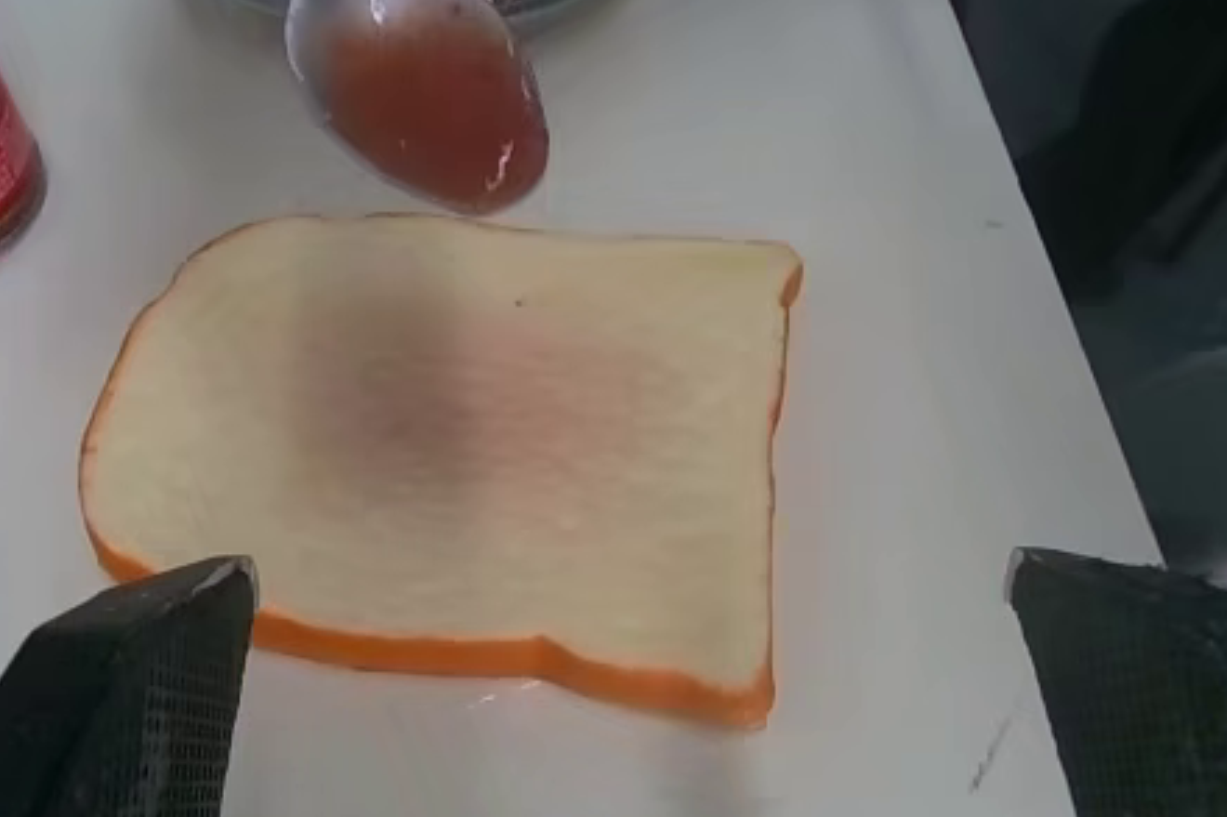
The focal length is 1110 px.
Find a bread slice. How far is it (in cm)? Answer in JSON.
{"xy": [478, 441], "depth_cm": 21.2}
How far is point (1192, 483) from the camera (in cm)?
37.7
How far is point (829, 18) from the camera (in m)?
0.294
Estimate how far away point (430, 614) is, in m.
0.198
